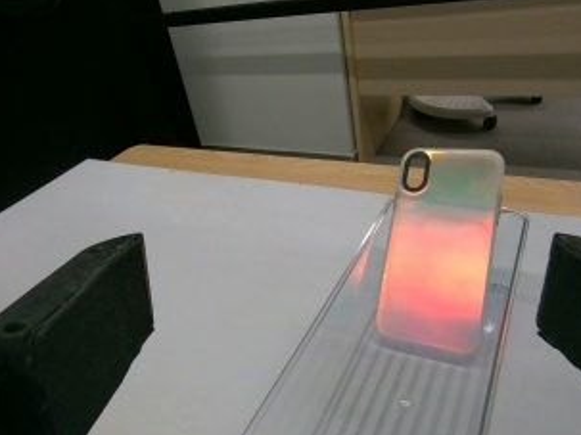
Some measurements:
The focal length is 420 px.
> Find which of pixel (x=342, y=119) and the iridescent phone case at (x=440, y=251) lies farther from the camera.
Pixel (x=342, y=119).
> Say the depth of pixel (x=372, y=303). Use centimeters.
32.5cm.
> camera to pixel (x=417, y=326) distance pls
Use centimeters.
28.8cm.
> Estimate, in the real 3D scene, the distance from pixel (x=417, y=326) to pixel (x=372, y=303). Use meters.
0.045m.
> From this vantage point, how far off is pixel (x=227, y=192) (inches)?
20.7in.
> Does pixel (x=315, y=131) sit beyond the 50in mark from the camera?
Yes.
